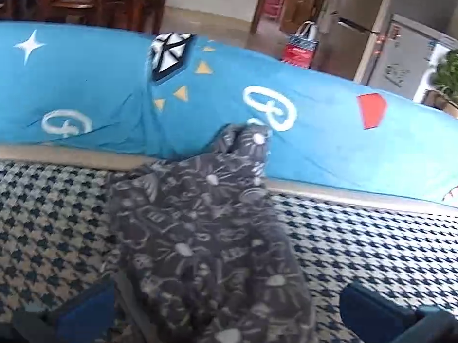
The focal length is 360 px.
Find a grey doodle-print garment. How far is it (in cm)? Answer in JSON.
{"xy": [216, 303], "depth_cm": 29.4}
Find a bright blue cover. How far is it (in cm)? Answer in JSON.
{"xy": [32, 83], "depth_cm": 43.4}
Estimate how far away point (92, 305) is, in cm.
12.1
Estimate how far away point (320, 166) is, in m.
0.553
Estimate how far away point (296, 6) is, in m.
4.123
